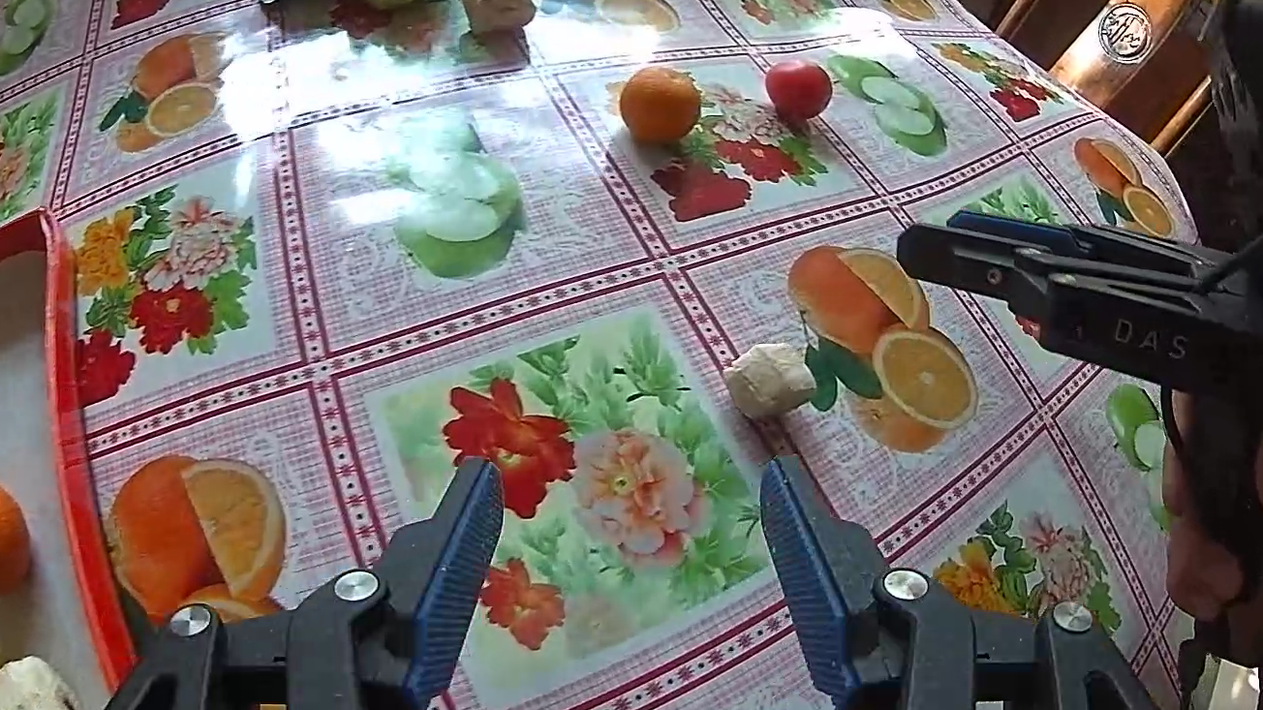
To land on the pale chunk, should the red tomato at 798,88 move up or down on screen?
down
Given a 1 cm finger opening, is the pale chunk narrow enough? Reply YES or NO.
NO
Quick one: is the pale chunk closer to the lens than the red tomato at 798,88, or farther?
closer
